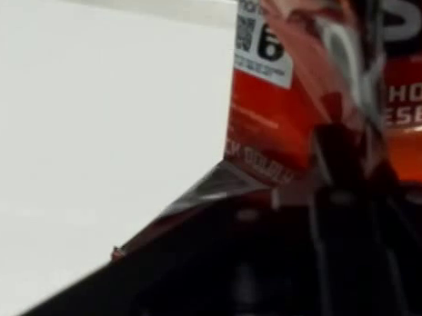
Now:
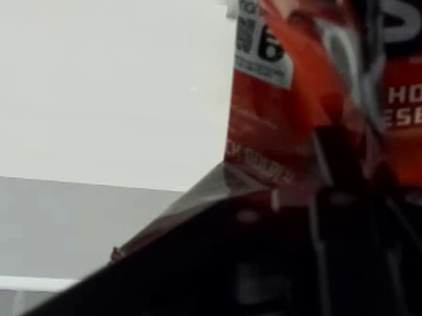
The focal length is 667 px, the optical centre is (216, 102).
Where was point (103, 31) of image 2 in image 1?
hidden
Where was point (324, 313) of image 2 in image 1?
on the gripper
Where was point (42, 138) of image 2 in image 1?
out of view
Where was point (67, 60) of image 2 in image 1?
hidden
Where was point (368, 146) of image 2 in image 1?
on the gripper
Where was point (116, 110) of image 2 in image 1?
out of view
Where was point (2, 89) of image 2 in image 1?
out of view
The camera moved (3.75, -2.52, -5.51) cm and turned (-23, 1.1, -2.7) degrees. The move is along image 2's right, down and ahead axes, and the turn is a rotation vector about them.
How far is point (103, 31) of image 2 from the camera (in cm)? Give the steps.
Match in image 1: hidden, so can't triangulate
Estimated depth ≈ 48.0 cm
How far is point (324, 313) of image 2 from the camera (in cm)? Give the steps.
Match in image 1: it moves with the camera, so can't triangulate
Estimated depth ≈ 8.8 cm
